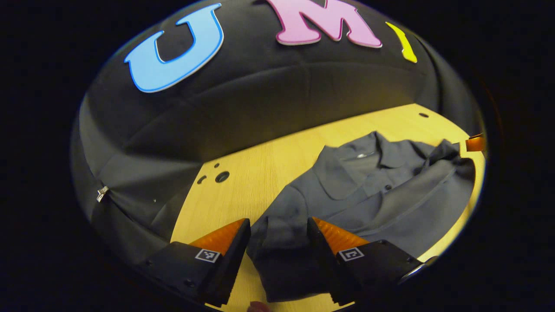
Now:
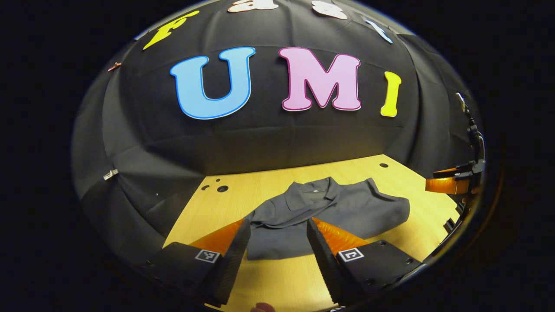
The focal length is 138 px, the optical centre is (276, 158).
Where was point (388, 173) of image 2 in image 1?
[433, 124]
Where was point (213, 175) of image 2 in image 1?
[212, 160]
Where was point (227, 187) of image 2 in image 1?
[228, 173]
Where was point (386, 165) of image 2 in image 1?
[426, 115]
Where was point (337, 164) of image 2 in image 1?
[371, 115]
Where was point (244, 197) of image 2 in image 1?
[255, 184]
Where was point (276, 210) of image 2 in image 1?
[307, 203]
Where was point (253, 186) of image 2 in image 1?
[265, 164]
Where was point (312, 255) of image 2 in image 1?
hidden
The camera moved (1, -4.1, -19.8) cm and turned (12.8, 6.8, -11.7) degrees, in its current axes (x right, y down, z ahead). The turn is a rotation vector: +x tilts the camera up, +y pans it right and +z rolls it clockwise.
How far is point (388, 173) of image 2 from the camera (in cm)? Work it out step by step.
In image 1: (433, 124)
Lens distortion: too large to triangulate
Depth by eye ≈ 52.3 cm
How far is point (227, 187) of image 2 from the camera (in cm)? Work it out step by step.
In image 1: (228, 173)
Lens distortion: too large to triangulate
Depth by eye ≈ 59.6 cm
